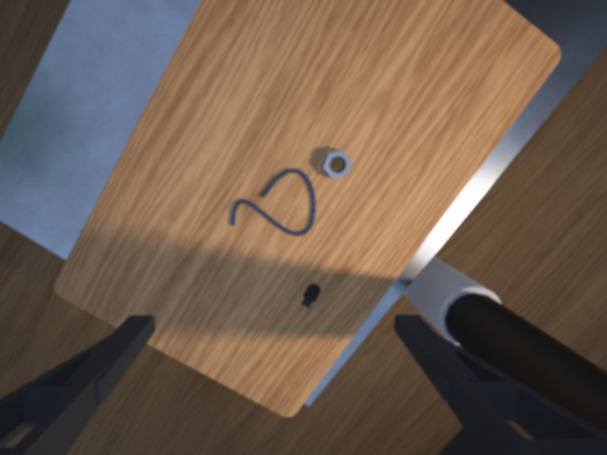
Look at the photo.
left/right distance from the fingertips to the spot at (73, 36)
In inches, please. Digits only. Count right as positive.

-9

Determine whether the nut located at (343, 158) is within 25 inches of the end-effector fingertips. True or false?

true

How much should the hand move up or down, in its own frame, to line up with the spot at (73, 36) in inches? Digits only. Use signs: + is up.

8

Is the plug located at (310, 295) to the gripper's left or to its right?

right

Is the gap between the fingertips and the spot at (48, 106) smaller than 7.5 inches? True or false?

false

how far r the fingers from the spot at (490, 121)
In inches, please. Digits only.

16

